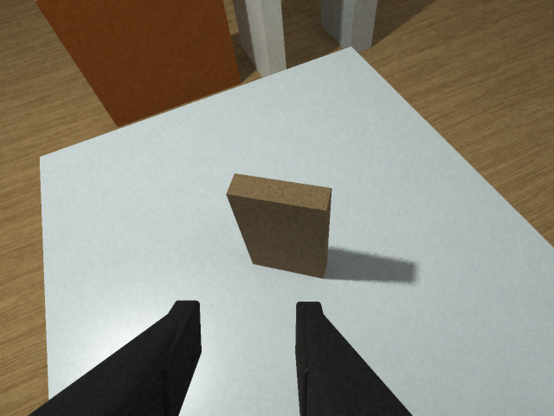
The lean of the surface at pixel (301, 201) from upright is 88 deg.
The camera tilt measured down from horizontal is 57 deg.
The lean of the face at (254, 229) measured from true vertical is 0 deg.
